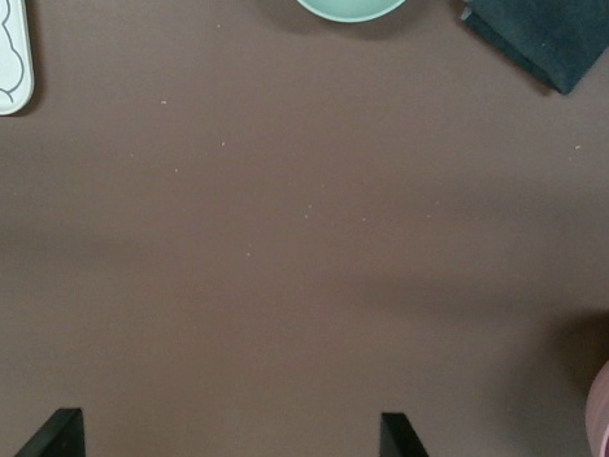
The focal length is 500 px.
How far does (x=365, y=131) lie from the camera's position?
18.32 inches

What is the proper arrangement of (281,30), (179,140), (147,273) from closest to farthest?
(281,30) < (179,140) < (147,273)

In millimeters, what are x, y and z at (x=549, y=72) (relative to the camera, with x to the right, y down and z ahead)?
(202, -129, 431)

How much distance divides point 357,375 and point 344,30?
0.346 m

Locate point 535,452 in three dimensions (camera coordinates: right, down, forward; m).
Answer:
(0.255, 0.248, 0.565)

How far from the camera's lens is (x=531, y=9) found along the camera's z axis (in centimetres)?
41.4

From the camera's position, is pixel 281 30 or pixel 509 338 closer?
pixel 281 30

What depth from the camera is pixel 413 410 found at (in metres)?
0.554

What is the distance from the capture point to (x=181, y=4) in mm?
435

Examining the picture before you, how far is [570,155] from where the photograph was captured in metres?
0.469

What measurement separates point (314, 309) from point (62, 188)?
0.925 feet

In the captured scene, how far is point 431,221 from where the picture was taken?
0.489m

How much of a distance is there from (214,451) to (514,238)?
0.405 metres

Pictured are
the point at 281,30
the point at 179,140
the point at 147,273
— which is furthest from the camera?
the point at 147,273

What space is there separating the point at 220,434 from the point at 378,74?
425mm

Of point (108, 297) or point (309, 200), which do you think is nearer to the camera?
point (309, 200)

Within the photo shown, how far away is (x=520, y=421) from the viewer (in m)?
0.554

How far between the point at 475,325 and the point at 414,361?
7.3 cm

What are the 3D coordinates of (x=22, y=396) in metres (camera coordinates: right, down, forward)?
(-0.330, 0.197, 0.559)

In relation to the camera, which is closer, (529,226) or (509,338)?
(529,226)

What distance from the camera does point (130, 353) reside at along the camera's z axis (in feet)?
1.773

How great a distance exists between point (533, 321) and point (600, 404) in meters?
0.092

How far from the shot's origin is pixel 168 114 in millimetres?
463
